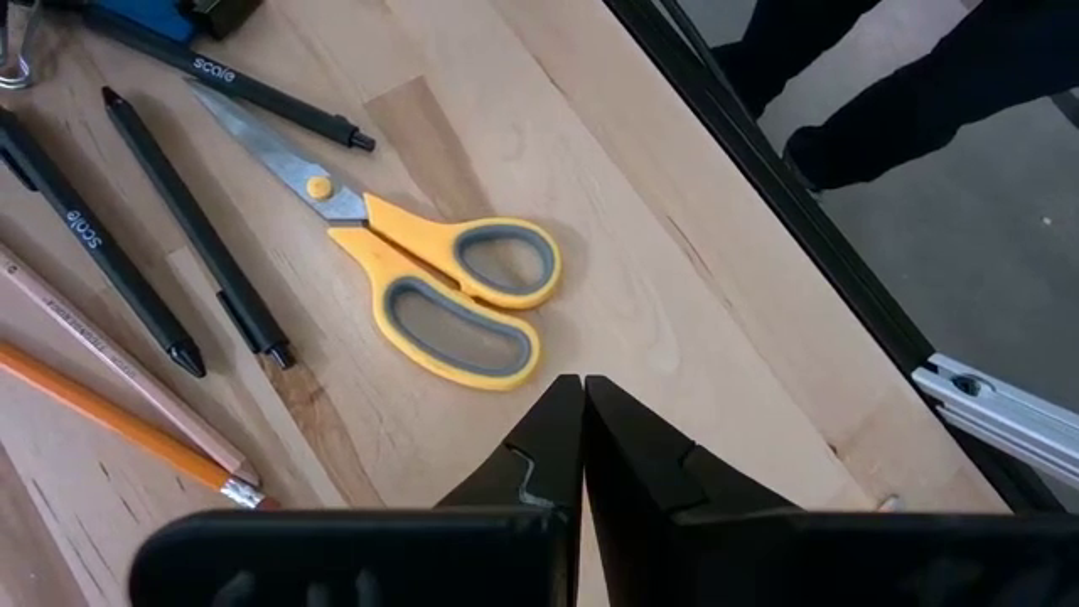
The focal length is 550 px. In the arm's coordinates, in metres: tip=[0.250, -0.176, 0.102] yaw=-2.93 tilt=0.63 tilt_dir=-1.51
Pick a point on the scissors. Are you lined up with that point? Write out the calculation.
Scissors: pixel (447, 287)
Going straight down, the gripper lands at: (537, 432)
Error right in the image ≈ -0.039 m
Error up in the image ≈ 0.058 m
Image right, in the arm's axes = (cos(yaw), sin(yaw)) = (cos(-2.93), sin(-2.93)) = (-0.978, -0.210)
Image up, in the arm's axes = (-sin(yaw), cos(yaw)) = (0.210, -0.978)
Move = error right × image right + error up × image up = -0.039 × (-0.978, -0.210) + 0.058 × (0.210, -0.978) = (0.050, -0.049) m
Goal = tip + move = (0.250, -0.176) + (0.050, -0.049) = (0.300, -0.225) m
Length of the move = √(0.050² + (-0.049)²) = 0.070 m
Lined up (within 0.02 m)? 0.070 ≥ 0.02, so no
